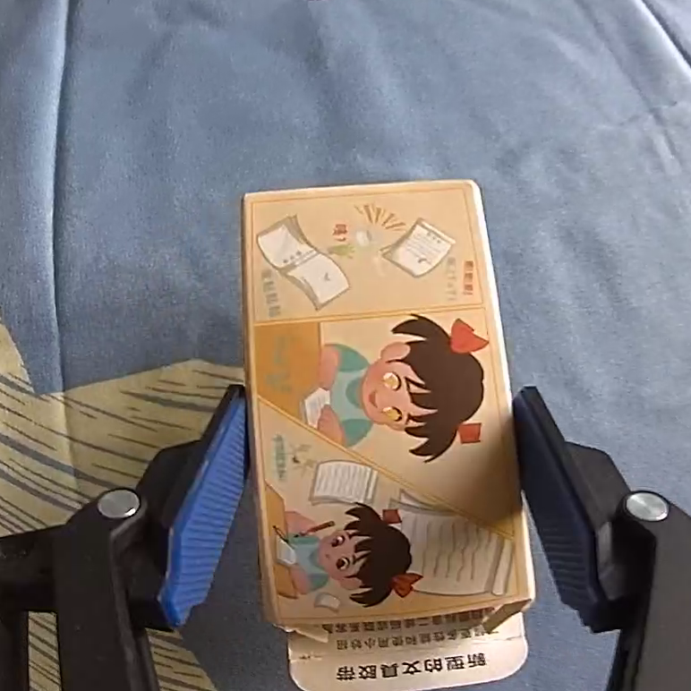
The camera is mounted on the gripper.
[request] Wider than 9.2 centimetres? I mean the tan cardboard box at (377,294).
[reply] no
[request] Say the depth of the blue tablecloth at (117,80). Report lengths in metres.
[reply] 0.189 metres
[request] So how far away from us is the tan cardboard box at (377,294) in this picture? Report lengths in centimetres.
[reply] 11.3 centimetres
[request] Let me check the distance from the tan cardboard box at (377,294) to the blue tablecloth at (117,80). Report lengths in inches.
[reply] 5.9 inches
